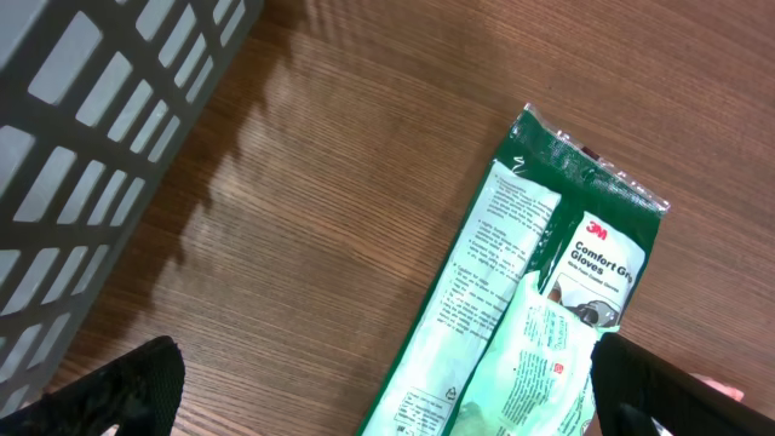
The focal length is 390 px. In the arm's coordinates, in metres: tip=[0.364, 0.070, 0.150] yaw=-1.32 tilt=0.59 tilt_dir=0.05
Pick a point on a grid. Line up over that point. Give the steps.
Grid: at (114, 64)
Where the gripper would land: (353, 301)
Error right in the picture ≈ -0.089 m
Error up in the picture ≈ 0.090 m
Picture right, in the arm's axes = (cos(yaw), sin(yaw)) = (cos(-1.32), sin(-1.32)) = (0.248, -0.969)
Picture up, in the arm's axes = (-sin(yaw), cos(yaw)) = (0.969, 0.248)
Move = error right * picture right + error up * picture up = -0.089 * (0.248, -0.969) + 0.090 * (0.969, 0.248) = (0.065, 0.109) m
New position = tip + move = (0.364, 0.070) + (0.065, 0.109) = (0.429, 0.179) m
Length of the move = sqrt(0.065^2 + 0.109^2) = 0.127 m
Lined up already (within 0.02 m)? 0.127 >= 0.02, so no
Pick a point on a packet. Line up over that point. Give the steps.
Packet: at (561, 222)
Where the gripper would land: (353, 301)
Error right in the picture ≈ 0.140 m
Error up in the picture ≈ 0.055 m
Picture right, in the arm's axes = (cos(yaw), sin(yaw)) = (cos(-1.32), sin(-1.32)) = (0.248, -0.969)
Picture up, in the arm's axes = (-sin(yaw), cos(yaw)) = (0.969, 0.248)
Move = error right * picture right + error up * picture up = 0.140 * (0.248, -0.969) + 0.055 * (0.969, 0.248) = (0.088, -0.122) m
New position = tip + move = (0.364, 0.070) + (0.088, -0.122) = (0.452, -0.052) m
Length of the move = sqrt(0.088^2 + (-0.122)^2) = 0.150 m
Lined up already (within 0.02 m)? 0.150 >= 0.02, so no
